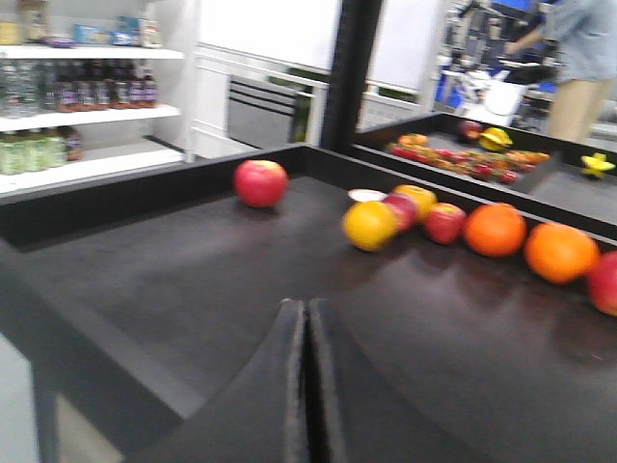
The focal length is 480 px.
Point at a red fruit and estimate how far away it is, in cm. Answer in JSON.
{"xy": [605, 282], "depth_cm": 69.4}
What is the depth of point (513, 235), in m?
0.812
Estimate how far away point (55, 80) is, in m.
2.384
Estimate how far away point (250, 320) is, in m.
0.585
